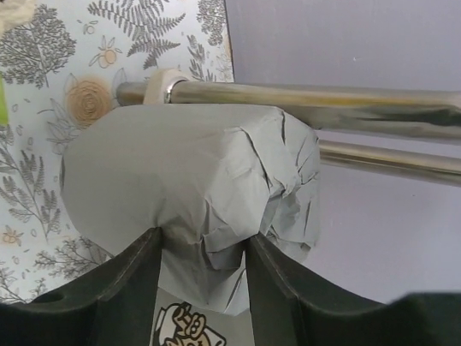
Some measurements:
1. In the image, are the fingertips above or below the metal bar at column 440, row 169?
below
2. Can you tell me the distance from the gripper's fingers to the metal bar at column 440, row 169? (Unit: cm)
22.9 cm
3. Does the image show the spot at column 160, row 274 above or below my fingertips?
below
